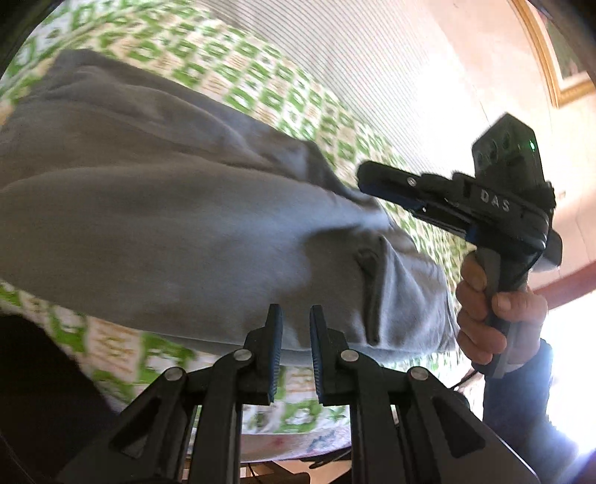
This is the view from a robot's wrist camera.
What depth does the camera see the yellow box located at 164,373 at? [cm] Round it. no yellow box visible
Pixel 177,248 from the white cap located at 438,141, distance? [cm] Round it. not in frame
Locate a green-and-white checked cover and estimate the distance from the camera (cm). 260,86, 25 cm
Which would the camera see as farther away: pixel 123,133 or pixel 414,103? pixel 414,103
